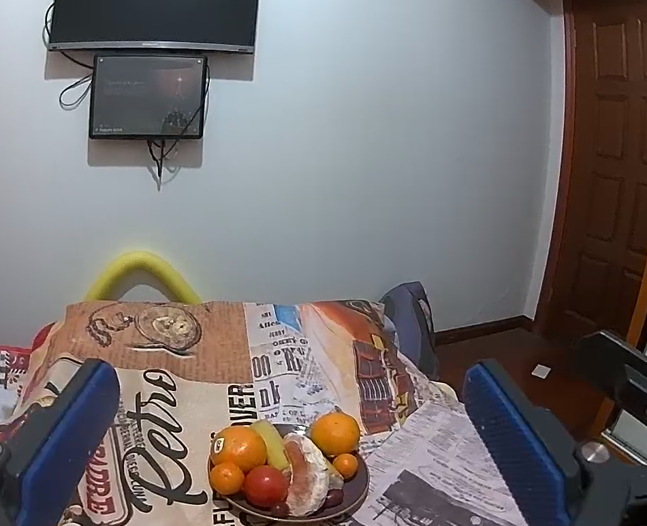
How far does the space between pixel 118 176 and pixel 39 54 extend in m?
0.550

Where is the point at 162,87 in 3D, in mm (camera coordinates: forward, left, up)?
(1217, 523, 574)

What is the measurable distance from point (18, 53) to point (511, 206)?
92.36 inches

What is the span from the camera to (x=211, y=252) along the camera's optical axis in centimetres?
151.8

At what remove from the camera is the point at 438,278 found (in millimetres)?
1986

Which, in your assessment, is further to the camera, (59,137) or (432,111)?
(432,111)

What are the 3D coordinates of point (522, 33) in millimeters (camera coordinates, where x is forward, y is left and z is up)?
(1819, -1089, 1200)

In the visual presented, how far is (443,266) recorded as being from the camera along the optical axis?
1.980 metres

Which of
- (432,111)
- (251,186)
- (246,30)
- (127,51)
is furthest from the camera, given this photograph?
(432,111)

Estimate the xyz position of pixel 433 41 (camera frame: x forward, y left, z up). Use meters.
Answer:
(1.631, -0.504, 0.972)

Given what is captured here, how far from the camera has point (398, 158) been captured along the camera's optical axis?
1717 millimetres

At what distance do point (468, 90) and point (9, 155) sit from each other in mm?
1942

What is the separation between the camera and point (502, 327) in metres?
2.294

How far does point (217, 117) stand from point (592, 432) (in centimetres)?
178.4

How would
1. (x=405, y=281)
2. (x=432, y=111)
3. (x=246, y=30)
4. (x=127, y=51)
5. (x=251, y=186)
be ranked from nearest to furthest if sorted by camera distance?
1. (x=127, y=51)
2. (x=246, y=30)
3. (x=251, y=186)
4. (x=432, y=111)
5. (x=405, y=281)

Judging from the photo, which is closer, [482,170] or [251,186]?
[251,186]

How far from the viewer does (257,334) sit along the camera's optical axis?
79.0cm

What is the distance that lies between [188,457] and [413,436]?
1.023ft

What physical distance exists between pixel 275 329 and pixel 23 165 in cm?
110.6

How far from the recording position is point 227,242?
5.028ft

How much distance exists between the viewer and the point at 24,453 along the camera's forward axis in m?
0.067

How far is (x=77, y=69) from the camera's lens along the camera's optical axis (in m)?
1.142

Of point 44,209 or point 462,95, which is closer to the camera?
point 44,209
